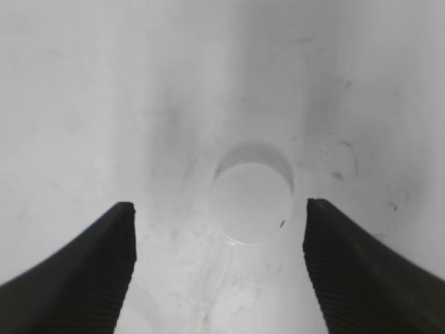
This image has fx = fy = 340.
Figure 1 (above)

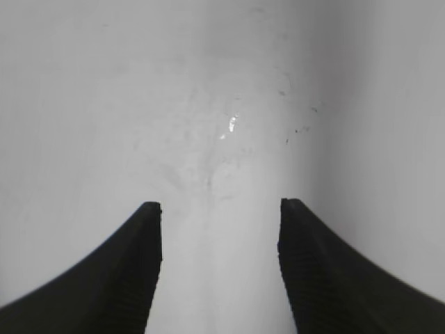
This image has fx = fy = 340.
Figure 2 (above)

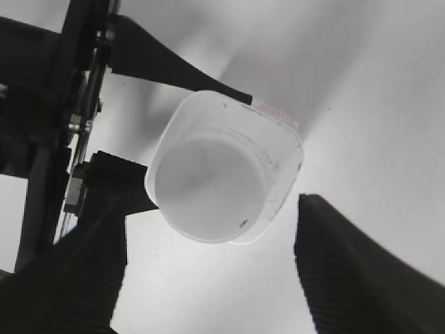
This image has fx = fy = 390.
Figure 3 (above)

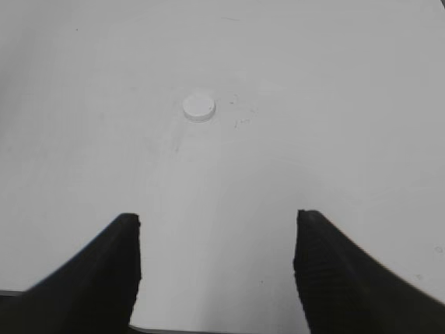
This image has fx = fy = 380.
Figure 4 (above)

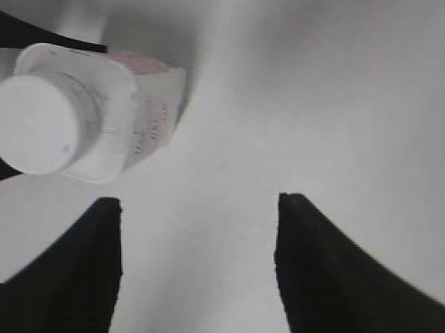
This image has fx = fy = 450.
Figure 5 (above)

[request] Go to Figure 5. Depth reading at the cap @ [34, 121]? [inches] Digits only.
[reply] 6.5
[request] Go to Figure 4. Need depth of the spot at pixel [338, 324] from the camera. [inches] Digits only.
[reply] 3.4
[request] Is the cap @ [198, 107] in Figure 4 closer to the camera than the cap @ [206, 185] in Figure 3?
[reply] No
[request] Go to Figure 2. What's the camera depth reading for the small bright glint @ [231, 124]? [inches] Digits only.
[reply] 10.7
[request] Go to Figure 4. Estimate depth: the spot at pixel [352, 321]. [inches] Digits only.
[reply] 3.1
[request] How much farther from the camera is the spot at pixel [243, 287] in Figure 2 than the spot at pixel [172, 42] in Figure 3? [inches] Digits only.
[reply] 2.8
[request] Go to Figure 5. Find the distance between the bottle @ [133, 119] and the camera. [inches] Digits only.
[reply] 7.6
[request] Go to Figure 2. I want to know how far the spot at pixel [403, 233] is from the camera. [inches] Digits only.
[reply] 11.4
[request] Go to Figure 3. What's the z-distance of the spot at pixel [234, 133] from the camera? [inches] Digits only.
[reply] 5.5
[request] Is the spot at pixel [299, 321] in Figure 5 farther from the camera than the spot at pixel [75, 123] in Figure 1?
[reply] No
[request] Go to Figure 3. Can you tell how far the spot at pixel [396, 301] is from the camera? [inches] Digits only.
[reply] 2.8
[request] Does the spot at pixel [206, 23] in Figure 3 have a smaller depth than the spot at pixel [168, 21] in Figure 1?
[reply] No
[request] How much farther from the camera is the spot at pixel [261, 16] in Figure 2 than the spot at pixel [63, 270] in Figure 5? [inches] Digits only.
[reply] 6.4
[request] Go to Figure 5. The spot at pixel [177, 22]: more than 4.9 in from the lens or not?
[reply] Yes
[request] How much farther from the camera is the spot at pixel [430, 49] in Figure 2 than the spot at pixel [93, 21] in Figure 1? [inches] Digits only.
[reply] 3.5
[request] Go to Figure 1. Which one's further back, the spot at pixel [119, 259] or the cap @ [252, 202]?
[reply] cap @ [252, 202]
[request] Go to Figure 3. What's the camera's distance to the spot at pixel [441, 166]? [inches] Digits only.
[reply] 9.2
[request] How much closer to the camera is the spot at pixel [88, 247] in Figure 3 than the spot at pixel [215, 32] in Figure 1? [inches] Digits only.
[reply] 2.5
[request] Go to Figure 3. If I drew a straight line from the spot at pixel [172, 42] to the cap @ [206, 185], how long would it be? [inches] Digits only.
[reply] 5.8
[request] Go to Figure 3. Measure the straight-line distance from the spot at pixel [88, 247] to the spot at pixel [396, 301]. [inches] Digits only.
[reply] 2.5
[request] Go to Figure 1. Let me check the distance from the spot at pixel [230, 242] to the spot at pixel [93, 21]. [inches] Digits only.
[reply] 4.8
